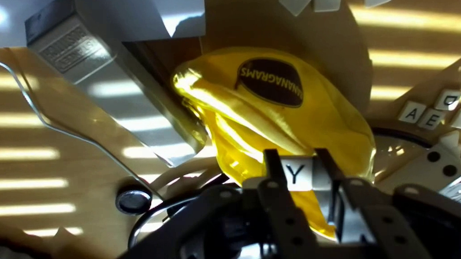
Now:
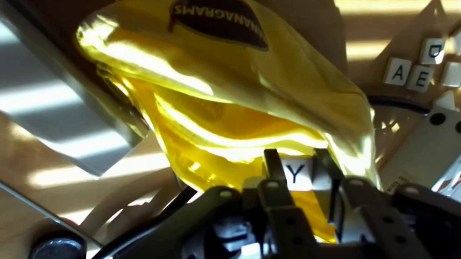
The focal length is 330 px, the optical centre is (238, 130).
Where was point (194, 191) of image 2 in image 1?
[228, 178]
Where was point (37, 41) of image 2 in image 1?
[151, 89]
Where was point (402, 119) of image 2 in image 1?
[408, 146]
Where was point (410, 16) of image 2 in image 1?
[435, 71]
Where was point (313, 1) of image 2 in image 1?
[351, 54]
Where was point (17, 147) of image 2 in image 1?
[119, 131]
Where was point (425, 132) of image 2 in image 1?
[420, 164]
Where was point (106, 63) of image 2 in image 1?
[189, 99]
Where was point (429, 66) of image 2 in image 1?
[442, 111]
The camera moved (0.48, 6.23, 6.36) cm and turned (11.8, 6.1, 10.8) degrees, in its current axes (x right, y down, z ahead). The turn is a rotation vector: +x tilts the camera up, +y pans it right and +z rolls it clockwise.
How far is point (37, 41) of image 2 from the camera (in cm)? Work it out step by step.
Match in image 1: (151, 89)
Lens distortion: small
With the camera's turn undone = (151, 89) rotated by (-11.8, -6.1, -10.8) degrees = (112, 178)
Shift in y = 178 − 41 = 137 px
Pixels from centre = 178 − 130 = 48 px
Depth = (focal length × move down − pixels from centre × move ahead) ÷ shift = (330 × 6.23 − 48 × 6.36) ÷ 137 = (2055.9 − 305.28) ÷ 137 = 1750.62 ÷ 137 = 12.8 cm
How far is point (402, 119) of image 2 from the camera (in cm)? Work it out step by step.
Match in image 1: (408, 146)
Lens distortion: small
With the camera's turn undone = (408, 146) rotated by (-11.8, -6.1, -10.8) degrees = (375, 184)
Shift in y = 184 − 119 = 65 px
Pixels from centre = 184 − 130 = 54 px
Depth = (focal length × move down − pixels from centre × move ahead) ÷ shift = (330 × 6.23 − 54 × 6.36) ÷ 65 = (2055.9 − 343.44) ÷ 65 = 1712.46 ÷ 65 = 26.3 cm
